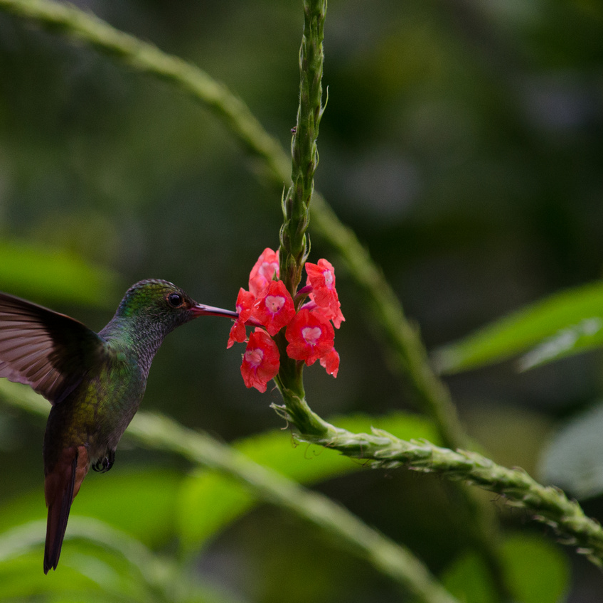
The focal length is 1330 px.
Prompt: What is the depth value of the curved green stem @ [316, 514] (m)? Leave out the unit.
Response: 0.405

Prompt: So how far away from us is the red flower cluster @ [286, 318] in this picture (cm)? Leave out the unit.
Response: 29.3

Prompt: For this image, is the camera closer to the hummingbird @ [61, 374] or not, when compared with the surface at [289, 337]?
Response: no

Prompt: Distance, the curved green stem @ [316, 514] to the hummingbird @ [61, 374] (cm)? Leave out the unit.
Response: 9.8

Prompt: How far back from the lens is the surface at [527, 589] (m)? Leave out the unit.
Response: 0.510

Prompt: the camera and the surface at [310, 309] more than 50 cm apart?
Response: no

